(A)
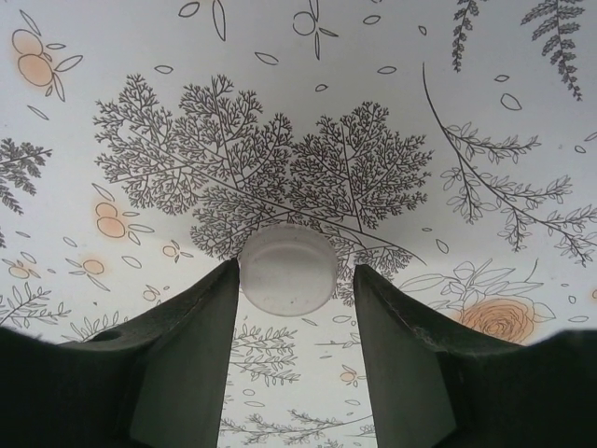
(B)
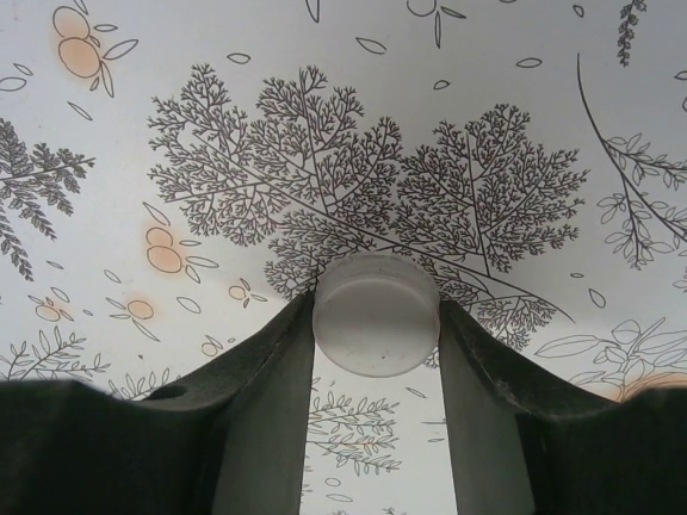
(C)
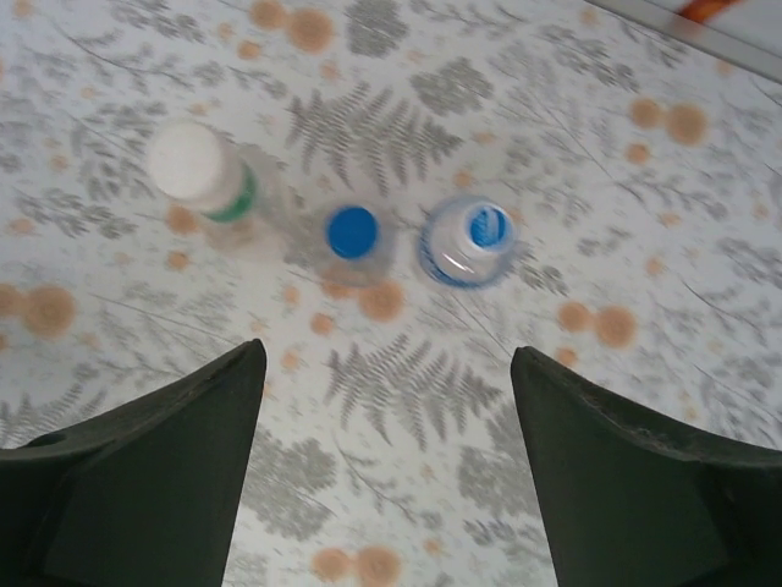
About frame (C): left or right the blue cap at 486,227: right
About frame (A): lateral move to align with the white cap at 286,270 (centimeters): left by 0.3
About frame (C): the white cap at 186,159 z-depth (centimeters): 22.6
